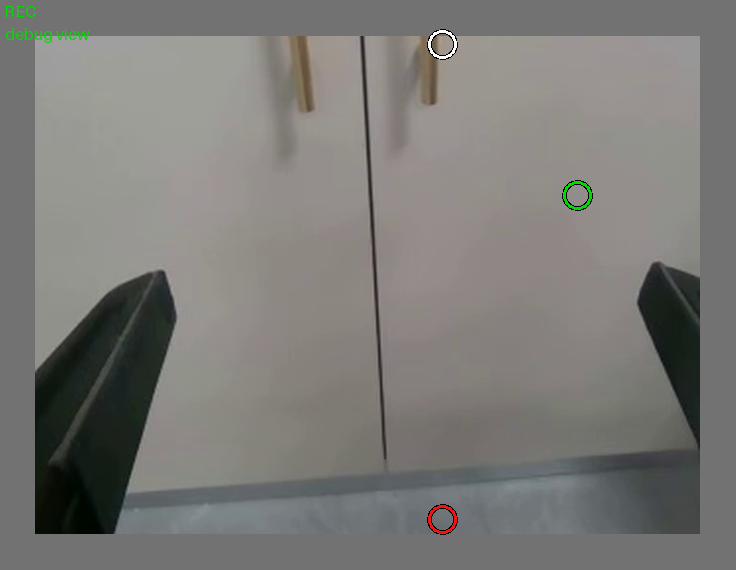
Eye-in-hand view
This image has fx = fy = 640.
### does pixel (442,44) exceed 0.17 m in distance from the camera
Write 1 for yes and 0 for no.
1

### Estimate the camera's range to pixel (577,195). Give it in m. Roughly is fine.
0.47 m

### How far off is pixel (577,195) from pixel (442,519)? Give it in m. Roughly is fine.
0.48 m

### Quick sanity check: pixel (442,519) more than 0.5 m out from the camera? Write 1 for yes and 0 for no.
1

